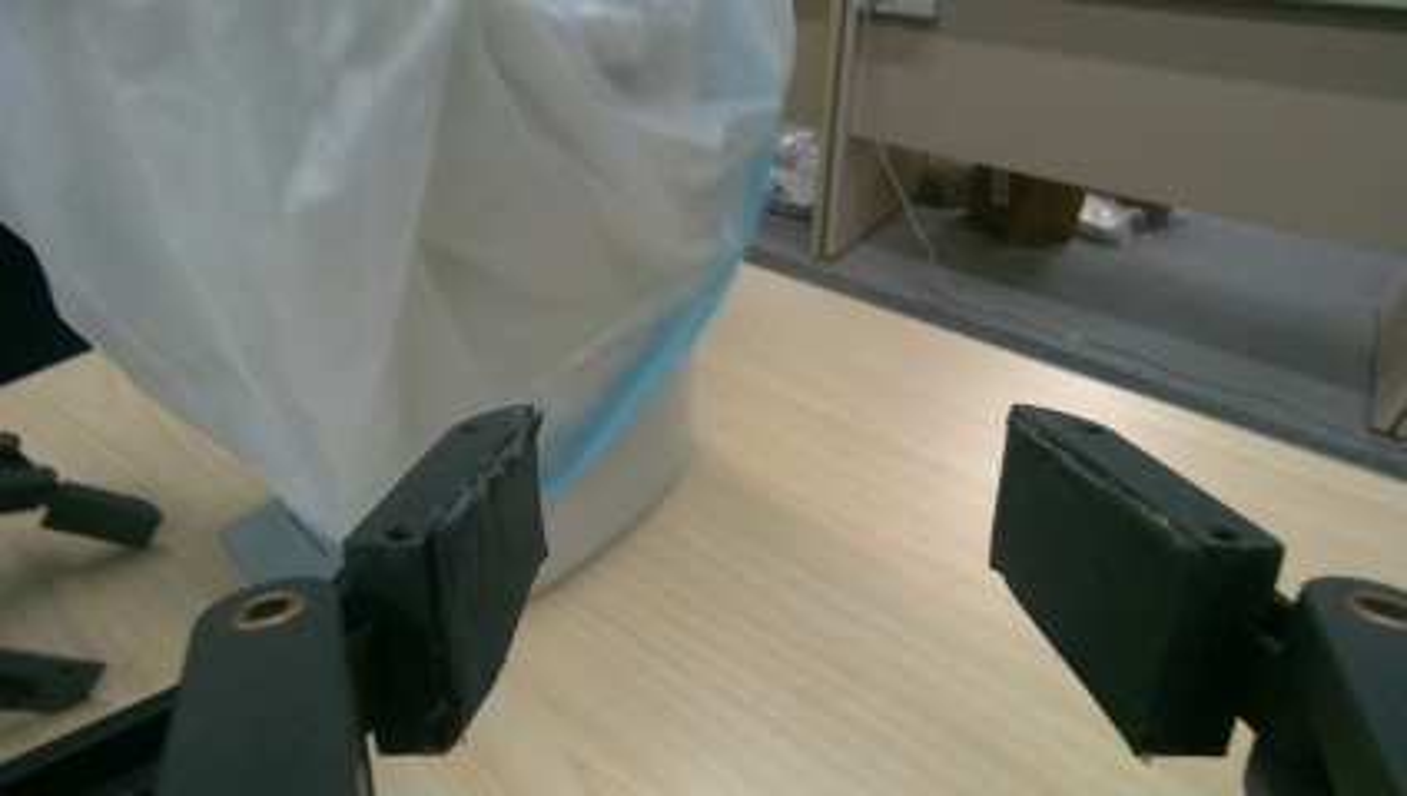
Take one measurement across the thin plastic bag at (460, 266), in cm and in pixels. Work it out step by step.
Real size ≈ 22.7 cm
Edges: (44, 266), (735, 266)
Apparent size = 735 - 44 = 691 px
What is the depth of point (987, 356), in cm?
43.7
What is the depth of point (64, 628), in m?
0.30
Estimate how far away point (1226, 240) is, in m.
1.91
